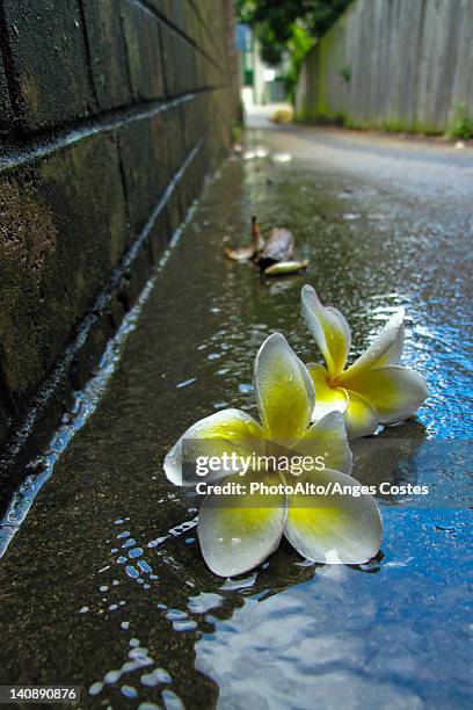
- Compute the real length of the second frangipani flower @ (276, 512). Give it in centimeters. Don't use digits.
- Seven centimetres
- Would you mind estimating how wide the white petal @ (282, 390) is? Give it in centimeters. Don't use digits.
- Two centimetres
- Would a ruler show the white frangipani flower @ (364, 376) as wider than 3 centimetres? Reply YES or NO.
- YES
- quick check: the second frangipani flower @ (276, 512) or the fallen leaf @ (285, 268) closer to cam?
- The second frangipani flower
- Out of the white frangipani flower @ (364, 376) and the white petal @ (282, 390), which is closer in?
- The white petal
